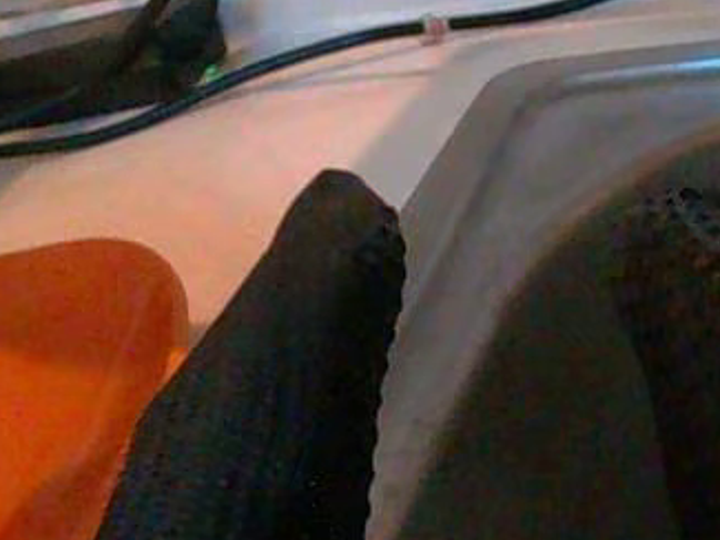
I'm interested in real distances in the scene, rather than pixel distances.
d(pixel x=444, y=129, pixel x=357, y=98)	5.4 cm
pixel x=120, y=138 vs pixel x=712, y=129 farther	Pixel x=120, y=138
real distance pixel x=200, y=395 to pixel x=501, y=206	17.1 cm
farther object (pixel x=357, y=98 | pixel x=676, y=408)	Pixel x=357, y=98
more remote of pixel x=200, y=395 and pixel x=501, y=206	Pixel x=501, y=206
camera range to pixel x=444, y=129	28.5 cm
